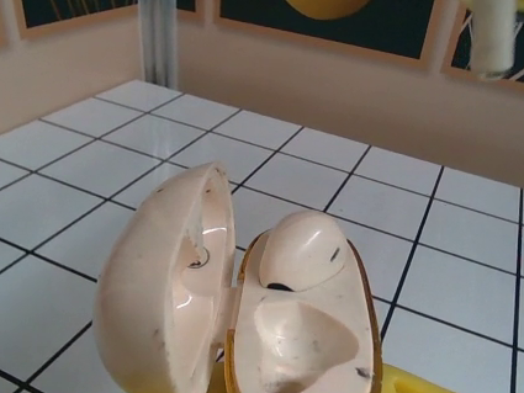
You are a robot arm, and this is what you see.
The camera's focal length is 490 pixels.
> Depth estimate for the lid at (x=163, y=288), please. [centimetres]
6.0 cm
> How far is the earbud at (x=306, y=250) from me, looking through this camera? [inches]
3.3 in
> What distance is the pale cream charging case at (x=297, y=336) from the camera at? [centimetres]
7.8 cm
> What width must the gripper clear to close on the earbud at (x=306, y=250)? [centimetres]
1.5 cm
